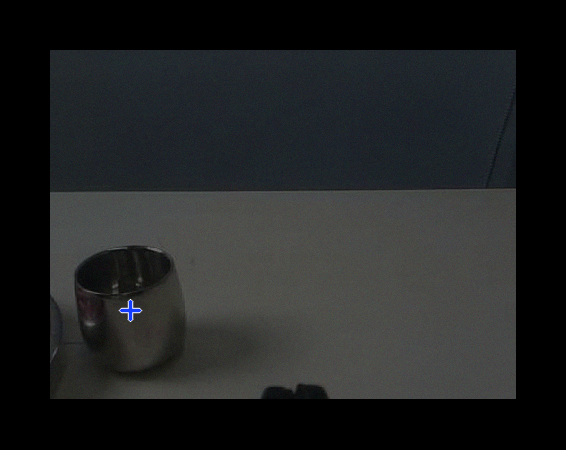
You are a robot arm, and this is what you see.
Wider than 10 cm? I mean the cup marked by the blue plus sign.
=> No
